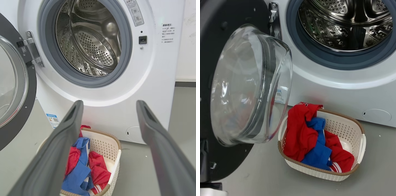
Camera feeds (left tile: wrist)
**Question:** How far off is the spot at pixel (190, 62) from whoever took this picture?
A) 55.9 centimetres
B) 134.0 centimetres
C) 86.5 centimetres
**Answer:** C

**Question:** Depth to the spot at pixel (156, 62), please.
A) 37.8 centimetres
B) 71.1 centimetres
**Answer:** A

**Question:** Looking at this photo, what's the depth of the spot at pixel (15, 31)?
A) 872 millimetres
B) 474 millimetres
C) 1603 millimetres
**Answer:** B

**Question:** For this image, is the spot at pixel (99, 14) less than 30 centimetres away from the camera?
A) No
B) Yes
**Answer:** A

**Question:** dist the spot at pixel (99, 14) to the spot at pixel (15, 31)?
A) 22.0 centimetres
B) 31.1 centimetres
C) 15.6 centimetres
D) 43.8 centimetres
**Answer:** D

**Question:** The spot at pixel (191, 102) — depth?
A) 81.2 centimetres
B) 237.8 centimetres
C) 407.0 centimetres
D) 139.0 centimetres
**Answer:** A

